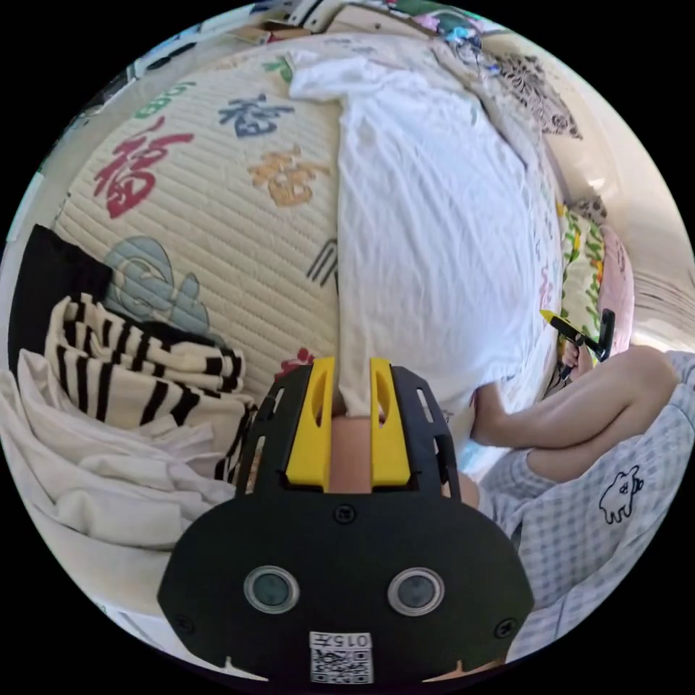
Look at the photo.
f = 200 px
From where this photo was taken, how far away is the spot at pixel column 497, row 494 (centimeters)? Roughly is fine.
35 centimeters.
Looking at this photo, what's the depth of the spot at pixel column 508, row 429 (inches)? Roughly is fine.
16 inches.
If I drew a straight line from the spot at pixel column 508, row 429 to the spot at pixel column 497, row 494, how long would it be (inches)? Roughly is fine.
7 inches.
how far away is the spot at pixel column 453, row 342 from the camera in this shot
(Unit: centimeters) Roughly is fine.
33 centimeters.
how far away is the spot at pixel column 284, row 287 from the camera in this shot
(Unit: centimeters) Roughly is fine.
19 centimeters.
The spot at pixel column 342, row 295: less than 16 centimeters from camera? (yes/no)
No.
